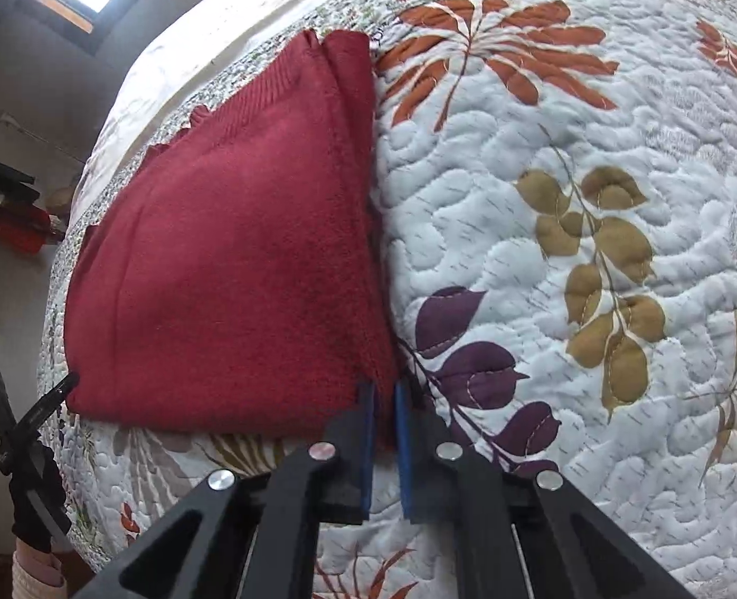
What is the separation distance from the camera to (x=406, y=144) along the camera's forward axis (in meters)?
0.140

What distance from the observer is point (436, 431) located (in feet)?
0.285

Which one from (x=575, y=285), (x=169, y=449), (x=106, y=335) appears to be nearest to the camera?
(x=575, y=285)

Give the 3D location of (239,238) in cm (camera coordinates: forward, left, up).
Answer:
(16.9, 7.2, 3.4)

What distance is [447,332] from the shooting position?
0.353ft

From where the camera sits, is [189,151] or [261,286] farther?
[189,151]

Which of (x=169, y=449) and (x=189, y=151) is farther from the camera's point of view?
(x=189, y=151)

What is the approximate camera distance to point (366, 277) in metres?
0.129

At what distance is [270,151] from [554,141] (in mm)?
158

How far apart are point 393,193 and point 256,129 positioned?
137 millimetres

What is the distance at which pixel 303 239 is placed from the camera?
0.145m

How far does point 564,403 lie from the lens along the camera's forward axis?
0.291 feet

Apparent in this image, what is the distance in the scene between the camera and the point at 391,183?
0.141 metres

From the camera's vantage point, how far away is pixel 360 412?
100mm

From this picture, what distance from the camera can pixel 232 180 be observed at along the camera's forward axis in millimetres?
191

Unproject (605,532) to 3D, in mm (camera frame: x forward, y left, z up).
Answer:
(41, -50, -49)

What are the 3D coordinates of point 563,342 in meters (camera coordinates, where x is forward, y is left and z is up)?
(0.095, -0.066, -0.014)

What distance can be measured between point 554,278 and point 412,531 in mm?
109

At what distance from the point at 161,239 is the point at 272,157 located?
116 mm

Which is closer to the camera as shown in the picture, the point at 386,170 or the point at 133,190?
the point at 386,170

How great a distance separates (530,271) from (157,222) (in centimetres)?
27.2

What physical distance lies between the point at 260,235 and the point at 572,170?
0.150 meters

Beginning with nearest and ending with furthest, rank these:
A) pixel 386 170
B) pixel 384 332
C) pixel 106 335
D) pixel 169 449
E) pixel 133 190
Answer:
1. pixel 384 332
2. pixel 386 170
3. pixel 169 449
4. pixel 106 335
5. pixel 133 190
